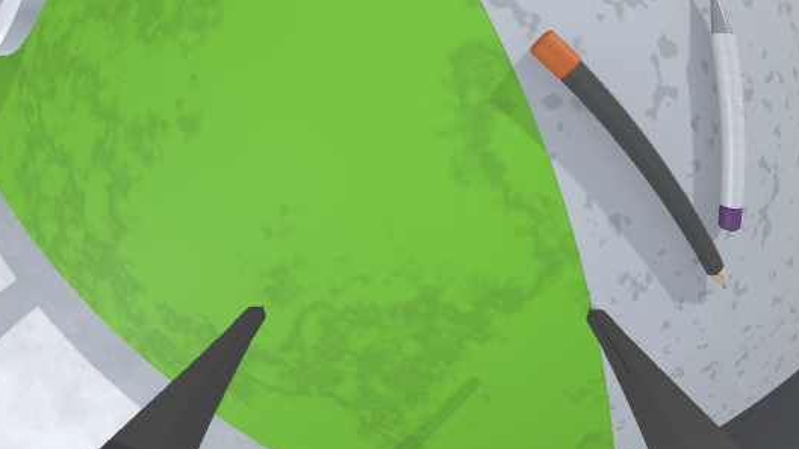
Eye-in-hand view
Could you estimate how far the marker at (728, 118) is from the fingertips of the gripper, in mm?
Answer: approximately 142mm
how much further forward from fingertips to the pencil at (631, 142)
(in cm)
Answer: approximately 1.8cm
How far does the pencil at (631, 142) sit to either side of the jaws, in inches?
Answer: 2.7in right
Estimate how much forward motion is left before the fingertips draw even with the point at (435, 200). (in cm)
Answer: approximately 2.6cm
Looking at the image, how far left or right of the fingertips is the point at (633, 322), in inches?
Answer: 3.7in right
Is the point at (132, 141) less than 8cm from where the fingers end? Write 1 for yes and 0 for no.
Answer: 0
